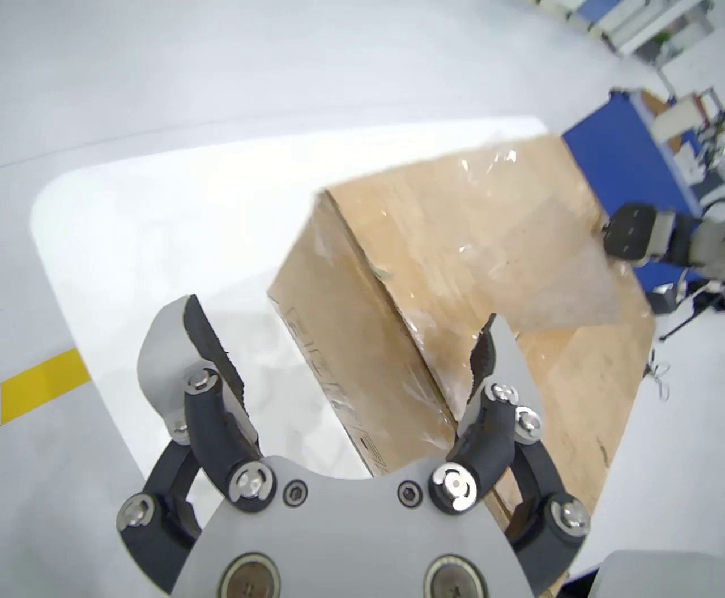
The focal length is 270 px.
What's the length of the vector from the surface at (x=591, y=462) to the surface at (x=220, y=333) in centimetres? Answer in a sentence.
It's about 28.8 cm.

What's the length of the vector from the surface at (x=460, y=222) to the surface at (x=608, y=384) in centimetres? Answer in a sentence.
It's about 17.4 cm.

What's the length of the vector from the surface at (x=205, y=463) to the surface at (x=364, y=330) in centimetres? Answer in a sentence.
It's about 9.9 cm.

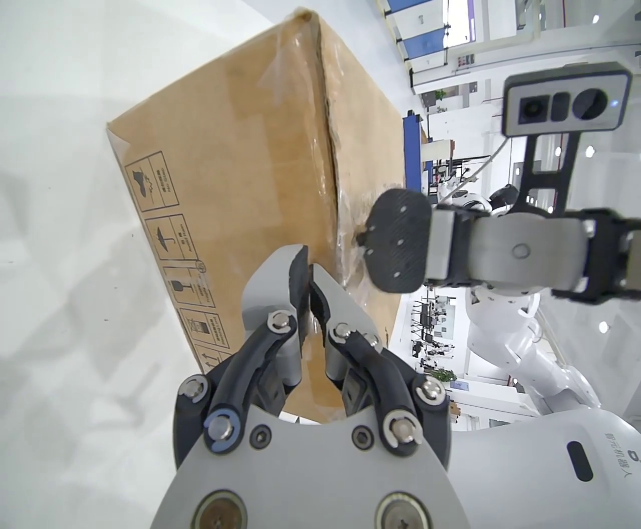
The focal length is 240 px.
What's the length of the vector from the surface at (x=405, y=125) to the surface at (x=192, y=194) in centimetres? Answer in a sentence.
It's about 116.1 cm.

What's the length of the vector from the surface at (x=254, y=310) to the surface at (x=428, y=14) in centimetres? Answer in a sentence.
It's about 625.8 cm.

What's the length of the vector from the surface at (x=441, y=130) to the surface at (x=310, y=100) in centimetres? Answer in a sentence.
It's about 784.3 cm.

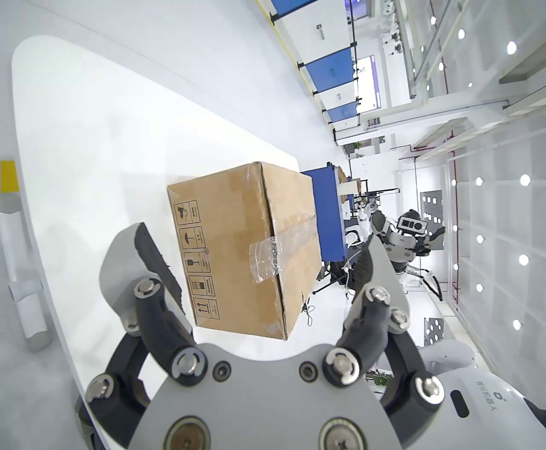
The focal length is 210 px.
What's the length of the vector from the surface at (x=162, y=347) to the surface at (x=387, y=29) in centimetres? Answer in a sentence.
It's about 743.4 cm.

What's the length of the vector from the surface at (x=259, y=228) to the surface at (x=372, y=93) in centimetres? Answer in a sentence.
It's about 701.7 cm.

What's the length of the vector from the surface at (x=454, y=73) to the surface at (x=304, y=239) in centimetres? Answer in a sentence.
It's about 769.6 cm.

